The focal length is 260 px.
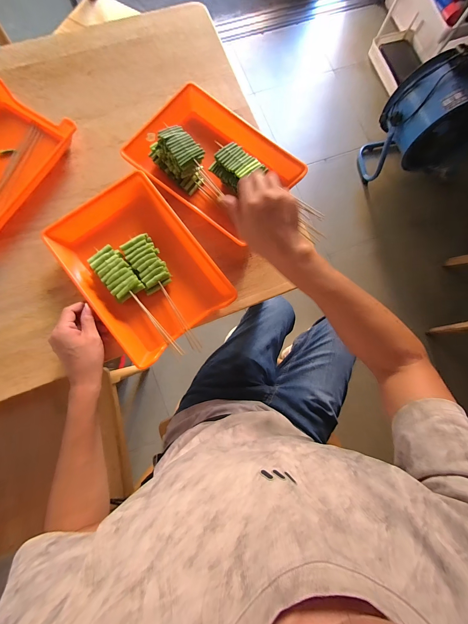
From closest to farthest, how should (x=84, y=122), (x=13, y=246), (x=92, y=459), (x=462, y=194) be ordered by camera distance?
(x=92, y=459) → (x=13, y=246) → (x=84, y=122) → (x=462, y=194)

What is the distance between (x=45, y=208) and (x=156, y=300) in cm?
27.1

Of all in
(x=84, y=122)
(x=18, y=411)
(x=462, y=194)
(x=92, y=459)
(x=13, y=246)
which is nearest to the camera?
(x=92, y=459)

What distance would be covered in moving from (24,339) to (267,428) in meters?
0.446

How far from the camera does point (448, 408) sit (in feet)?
0.972

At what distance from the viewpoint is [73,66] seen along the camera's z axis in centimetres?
51.0

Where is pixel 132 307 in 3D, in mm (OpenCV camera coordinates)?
(-185, -9, 465)

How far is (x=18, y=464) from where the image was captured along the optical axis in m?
0.715

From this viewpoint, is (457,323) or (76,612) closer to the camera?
(76,612)

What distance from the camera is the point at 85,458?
1.194 ft

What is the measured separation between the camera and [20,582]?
24.1cm

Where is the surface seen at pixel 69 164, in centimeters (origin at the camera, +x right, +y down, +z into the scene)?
(-31.1, -28.0, 48.4)

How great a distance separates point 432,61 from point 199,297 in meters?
1.164

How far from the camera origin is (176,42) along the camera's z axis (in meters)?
0.528

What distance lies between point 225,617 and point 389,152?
4.507 ft

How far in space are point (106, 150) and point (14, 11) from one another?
1.482 meters

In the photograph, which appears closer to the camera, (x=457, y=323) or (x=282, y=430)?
(x=282, y=430)

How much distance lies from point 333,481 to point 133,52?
0.807 meters

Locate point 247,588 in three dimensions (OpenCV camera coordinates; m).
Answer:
(0.009, 0.188, 0.174)

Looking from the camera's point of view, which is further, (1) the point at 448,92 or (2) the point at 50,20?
(2) the point at 50,20

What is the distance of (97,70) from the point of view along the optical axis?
1.685ft

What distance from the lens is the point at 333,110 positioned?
4.043 ft

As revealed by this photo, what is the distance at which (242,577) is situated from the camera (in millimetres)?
180
